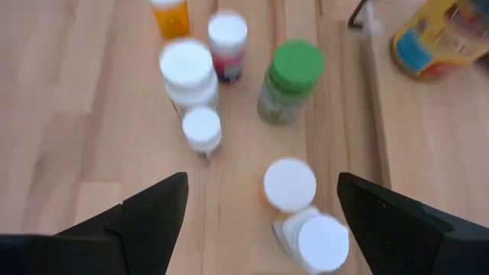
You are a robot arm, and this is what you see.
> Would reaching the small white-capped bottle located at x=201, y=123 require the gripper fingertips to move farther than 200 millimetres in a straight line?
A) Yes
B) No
B)
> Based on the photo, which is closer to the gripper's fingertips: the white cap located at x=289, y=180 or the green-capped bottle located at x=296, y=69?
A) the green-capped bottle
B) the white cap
B)
